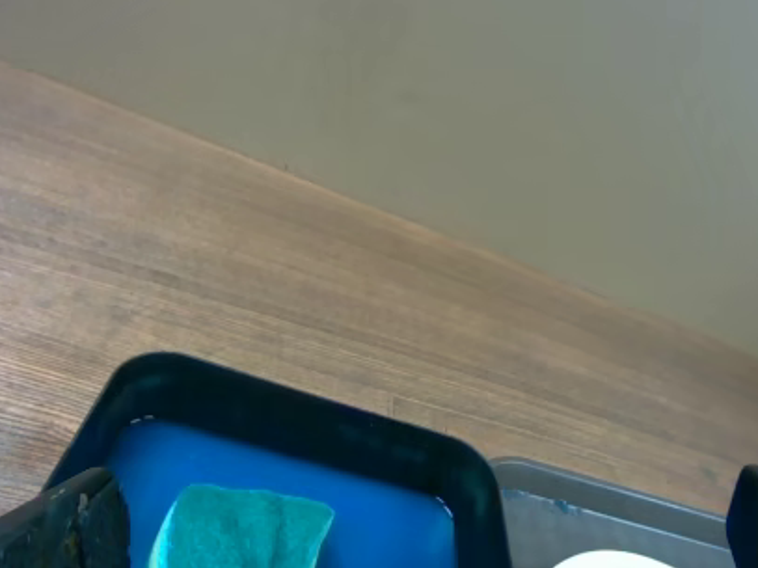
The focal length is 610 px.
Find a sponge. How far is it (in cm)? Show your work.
Pixel: (235, 548)
Edges: (151, 549), (314, 566)
Size in the image = √((314 - 151)² + (566 - 549)²) = 164 px
True size ≈ 6.0 cm
Distance from the camera = focal length × true size / size in the image = 610 × 6.0 / 164 = 22.3 cm
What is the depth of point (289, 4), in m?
0.512
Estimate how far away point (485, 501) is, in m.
0.300
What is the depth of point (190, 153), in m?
0.539
